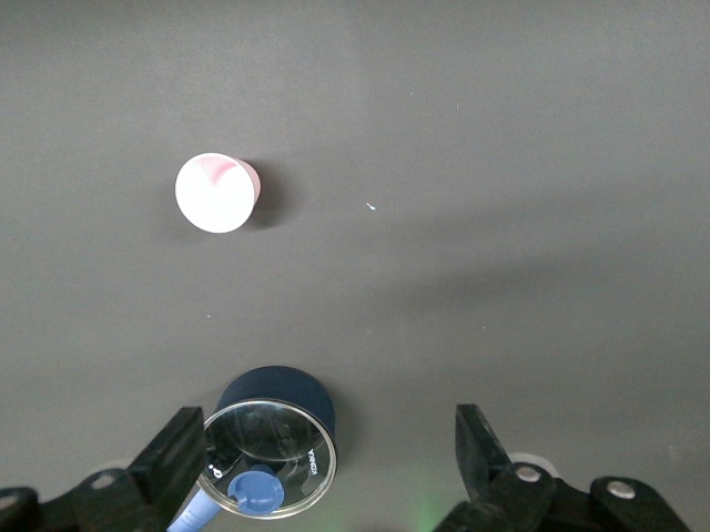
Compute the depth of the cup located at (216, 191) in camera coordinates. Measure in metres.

Around 0.424 m

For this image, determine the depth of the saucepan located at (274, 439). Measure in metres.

Around 0.526 m

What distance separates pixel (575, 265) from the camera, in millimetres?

Around 528 mm

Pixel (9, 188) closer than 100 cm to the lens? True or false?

True

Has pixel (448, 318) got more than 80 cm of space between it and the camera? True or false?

False

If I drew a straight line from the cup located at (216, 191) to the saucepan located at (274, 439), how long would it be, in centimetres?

Around 30.6 cm

